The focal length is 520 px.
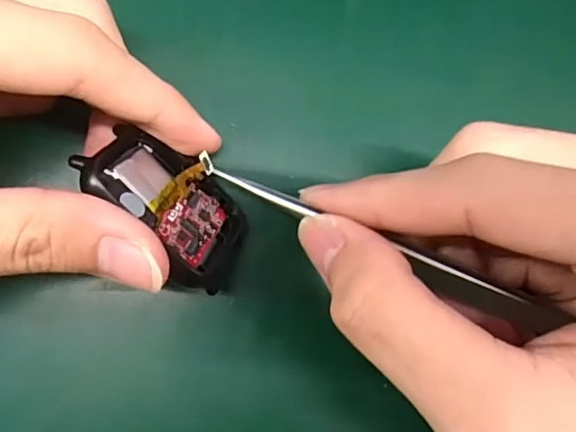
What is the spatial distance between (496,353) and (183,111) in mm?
98

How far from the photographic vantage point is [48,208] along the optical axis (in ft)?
0.375

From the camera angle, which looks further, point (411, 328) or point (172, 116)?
point (172, 116)

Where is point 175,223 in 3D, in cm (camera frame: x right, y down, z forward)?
(-3.1, 0.2, 14.1)

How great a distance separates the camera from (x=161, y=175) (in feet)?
0.480

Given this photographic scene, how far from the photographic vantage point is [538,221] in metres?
0.105

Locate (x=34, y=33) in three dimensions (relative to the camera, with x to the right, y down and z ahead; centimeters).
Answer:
(-5.3, -3.8, 10.8)

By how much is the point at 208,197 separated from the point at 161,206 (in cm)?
1.9

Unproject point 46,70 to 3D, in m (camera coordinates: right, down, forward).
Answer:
(-0.052, -0.032, 0.112)

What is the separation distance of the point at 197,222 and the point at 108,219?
33 millimetres

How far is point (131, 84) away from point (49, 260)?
1.82 inches

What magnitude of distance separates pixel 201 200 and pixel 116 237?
0.039 m

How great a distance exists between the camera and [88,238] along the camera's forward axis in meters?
0.117

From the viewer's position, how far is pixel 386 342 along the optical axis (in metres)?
0.114

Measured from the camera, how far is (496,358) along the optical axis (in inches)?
4.26

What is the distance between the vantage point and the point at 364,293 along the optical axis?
11.5 cm

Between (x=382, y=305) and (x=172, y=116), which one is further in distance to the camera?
(x=172, y=116)

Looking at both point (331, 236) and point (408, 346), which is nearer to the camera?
point (408, 346)

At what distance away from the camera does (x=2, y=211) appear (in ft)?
0.367

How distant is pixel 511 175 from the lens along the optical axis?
10.8 cm

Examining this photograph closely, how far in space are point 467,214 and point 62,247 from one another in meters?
0.090
